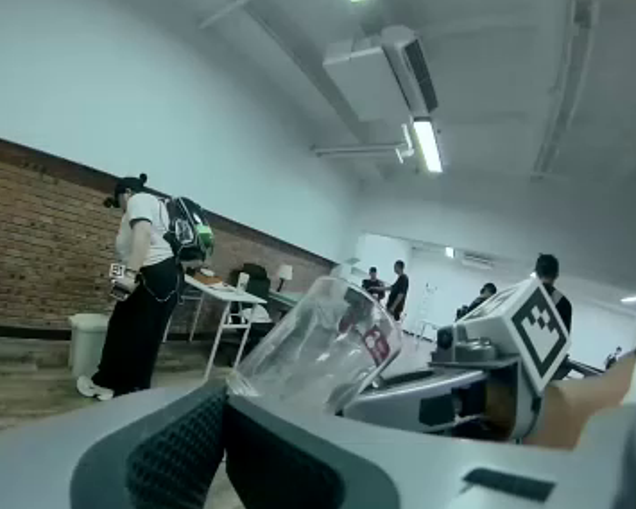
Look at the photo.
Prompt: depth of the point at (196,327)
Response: About 271.2 cm.

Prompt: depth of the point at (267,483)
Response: About 7.2 cm.

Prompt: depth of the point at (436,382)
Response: About 17.7 cm.

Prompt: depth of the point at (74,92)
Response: About 120.4 cm.

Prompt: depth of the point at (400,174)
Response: About 475.7 cm.

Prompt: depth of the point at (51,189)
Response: About 125.2 cm.

